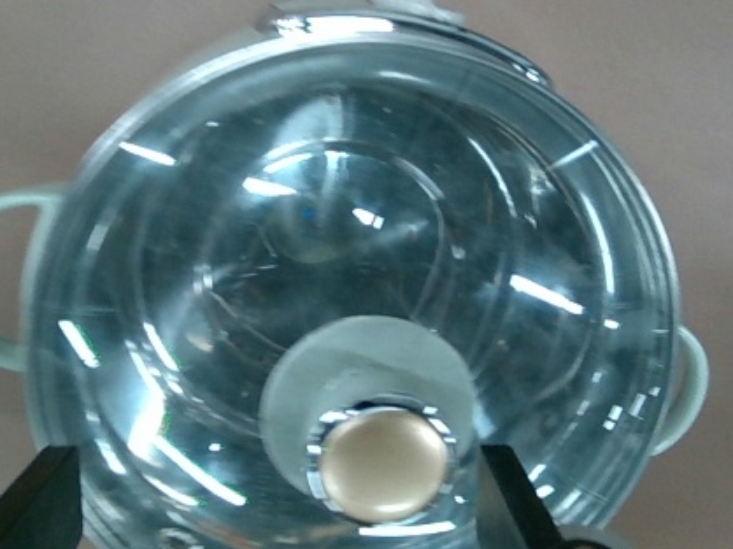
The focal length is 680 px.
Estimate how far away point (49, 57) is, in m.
0.344
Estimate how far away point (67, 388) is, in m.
0.250
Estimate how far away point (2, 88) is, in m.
0.346
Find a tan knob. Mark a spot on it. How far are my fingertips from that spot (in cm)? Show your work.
Where the fingertips would meet: at (280, 461), depth: about 16.4 cm
Tan knob: at (384, 460), depth: about 19.7 cm
Forward = object depth - fingertip depth = 19.7 - 16.4 = 3.3 cm
Right of the fingertips: about 2.8 cm
Down from the fingertips: about 1.2 cm
Distance = sqrt(forward^2 + right^2 + down^2) = sqrt(3.3^2 + 2.8^2 + 1.2^2) = 4.5 cm
